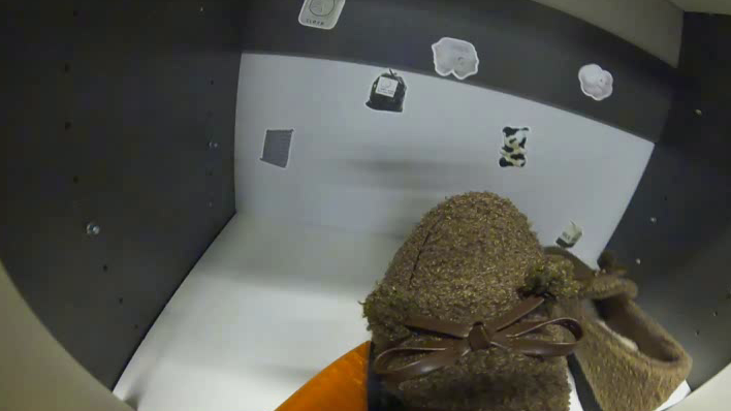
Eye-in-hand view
**Question:** Guess how far the spot at pixel column 555, row 396 is from the lens. [centimetres] Digits only.
**Answer:** 8.1

**Question:** Say the depth of the spot at pixel column 151, row 219. [centimetres] Digits only.
**Answer:** 20.1

**Question:** Tell me the distance between the camera and the spot at pixel column 439, row 28. [centimetres] Digits only.
**Answer:** 25.7

**Question:** Quick one: depth of the spot at pixel column 132, row 344 in centimetres? Digits only.
**Answer:** 17.7

